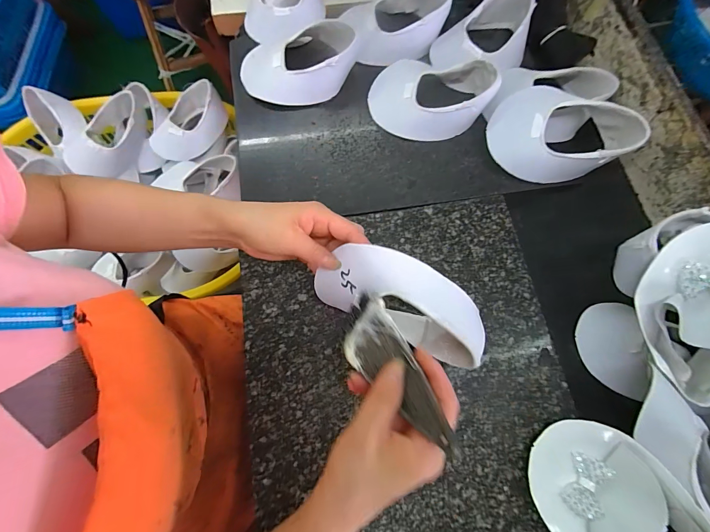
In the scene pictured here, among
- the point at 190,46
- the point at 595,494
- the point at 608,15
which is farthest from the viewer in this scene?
the point at 190,46

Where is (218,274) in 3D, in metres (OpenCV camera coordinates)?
(-0.270, 0.016, 0.656)

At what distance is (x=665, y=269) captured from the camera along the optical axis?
327 mm

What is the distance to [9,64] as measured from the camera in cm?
109.5

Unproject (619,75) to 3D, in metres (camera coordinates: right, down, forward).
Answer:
(0.357, -0.258, 0.447)

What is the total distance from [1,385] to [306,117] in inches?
16.76

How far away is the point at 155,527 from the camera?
0.215 metres

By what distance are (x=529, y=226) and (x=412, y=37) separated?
0.322 metres

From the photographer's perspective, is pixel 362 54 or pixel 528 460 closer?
pixel 528 460

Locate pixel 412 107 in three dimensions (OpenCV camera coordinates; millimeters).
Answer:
(78, -216, 449)

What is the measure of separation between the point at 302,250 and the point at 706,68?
3.670 feet

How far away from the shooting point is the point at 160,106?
0.698m

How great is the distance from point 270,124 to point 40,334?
38.4cm

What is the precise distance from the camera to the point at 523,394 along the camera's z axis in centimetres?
36.1

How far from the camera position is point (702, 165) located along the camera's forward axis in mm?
374

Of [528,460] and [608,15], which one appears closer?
[528,460]

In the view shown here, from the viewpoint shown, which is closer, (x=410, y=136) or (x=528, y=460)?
(x=528, y=460)

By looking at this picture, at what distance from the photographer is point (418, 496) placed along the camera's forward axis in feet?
1.083

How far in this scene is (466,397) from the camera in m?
0.359

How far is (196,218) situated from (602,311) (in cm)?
46.9

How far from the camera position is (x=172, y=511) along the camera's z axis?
0.794ft

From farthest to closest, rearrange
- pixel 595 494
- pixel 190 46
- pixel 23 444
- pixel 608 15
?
pixel 190 46 > pixel 608 15 > pixel 595 494 > pixel 23 444

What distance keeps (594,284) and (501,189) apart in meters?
0.164
